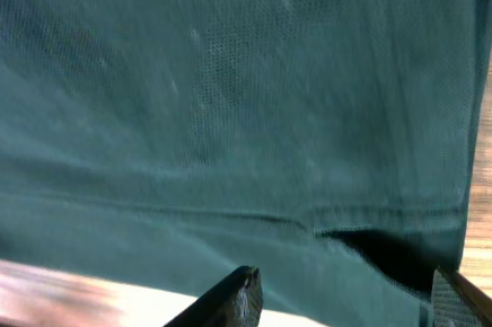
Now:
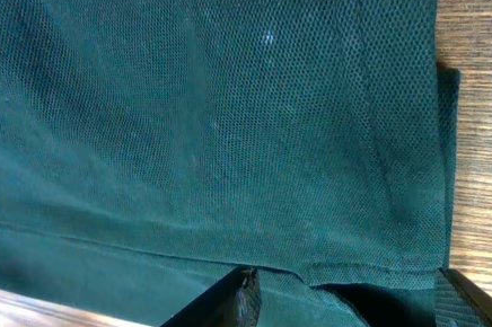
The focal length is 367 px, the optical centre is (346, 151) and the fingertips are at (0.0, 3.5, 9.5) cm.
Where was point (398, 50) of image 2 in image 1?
out of view
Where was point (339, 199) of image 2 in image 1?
[345, 127]
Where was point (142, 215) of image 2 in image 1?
[124, 163]
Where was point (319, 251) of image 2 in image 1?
[322, 193]
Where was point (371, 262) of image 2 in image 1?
[382, 203]
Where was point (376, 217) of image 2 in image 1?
[389, 146]
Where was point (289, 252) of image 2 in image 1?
[289, 196]
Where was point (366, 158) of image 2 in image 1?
[380, 68]
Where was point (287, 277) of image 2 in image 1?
[287, 226]
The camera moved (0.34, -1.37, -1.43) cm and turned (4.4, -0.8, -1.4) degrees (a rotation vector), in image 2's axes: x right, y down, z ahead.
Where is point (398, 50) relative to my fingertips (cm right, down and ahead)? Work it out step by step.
Same point in image 1: out of view, so can't triangulate
Depth ≈ 7.5 cm
Right of the camera = (x - centre x) × depth / focal length = (398 - 346) × 7.5 / 367 = 1.1 cm
Down from the camera = (y - centre y) × depth / focal length = (50 - 151) × 7.5 / 367 = -2.1 cm
From the fingertips = (right, down, depth) - fingertips = (1.1, -2.1, 7.5) - (0.0, 3.5, 9.5) = (1.1, -5.6, -2.0) cm
Between the fingers? no
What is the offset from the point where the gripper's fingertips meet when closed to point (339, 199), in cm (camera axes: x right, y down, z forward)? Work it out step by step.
Same point in image 1: (345, 127)
Lens distortion: small
Corrected for the turn = (345, 127) rotated by (-4.4, 0.8, 1.4) degrees = (350, 155)
Disparity in y = 155 - 199 = -44 px
Pixels from centre = 155 - 151 = 4 px
Depth = (focal length × move down - pixels from centre × move ahead) / disparity = (367 × (-1.37) - 4 × (-1.43)) / (-44) = (-502.79 - (-5.72)) / (-44) = -497.07 / (-44) = 11.3 cm
Right of the camera = (x - centre x) × depth / focal length = (339 - 346) × 11.3 / 367 = -0.2 cm
Down from the camera = (y - centre y) × depth / focal length = (199 - 151) × 11.3 / 367 = 1.5 cm
From the fingertips = (right, down, depth) - fingertips = (-0.2, 1.5, 11.3) - (0.0, 3.5, 9.5) = (-0.2, -2.0, 1.8) cm
Between the fingers? no
